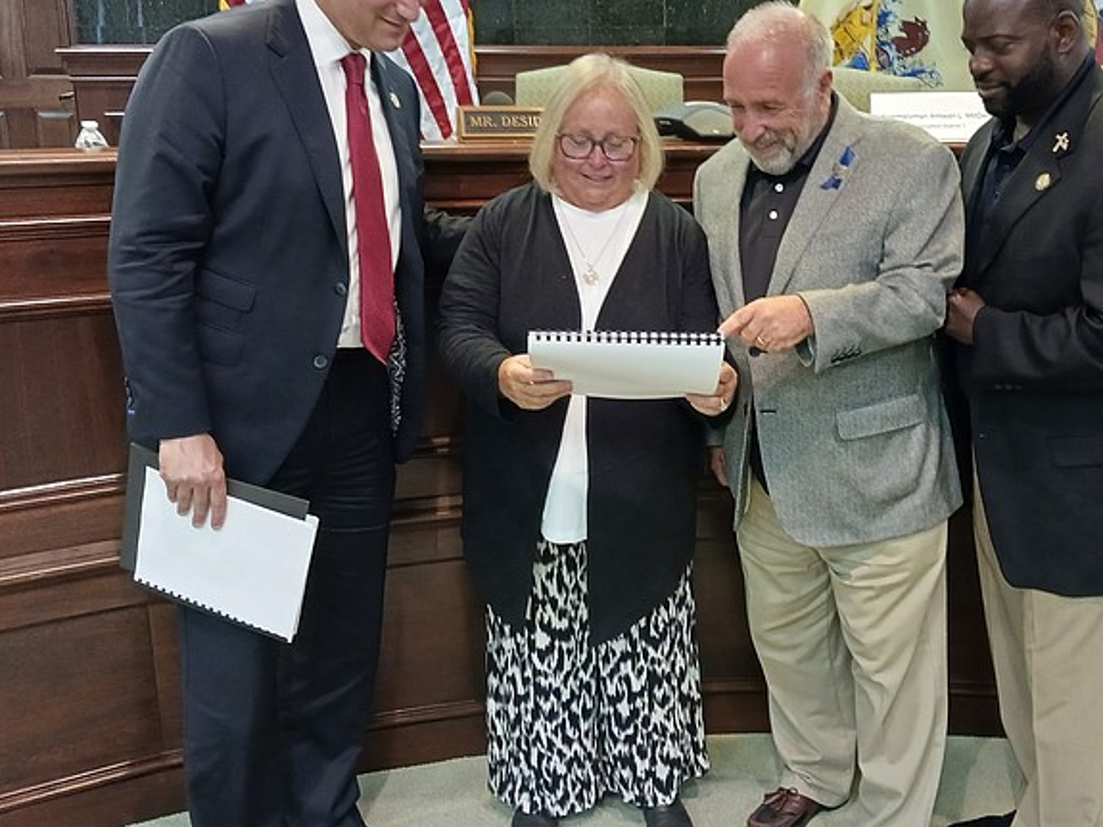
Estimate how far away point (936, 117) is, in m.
1.972
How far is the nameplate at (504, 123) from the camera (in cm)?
202.1
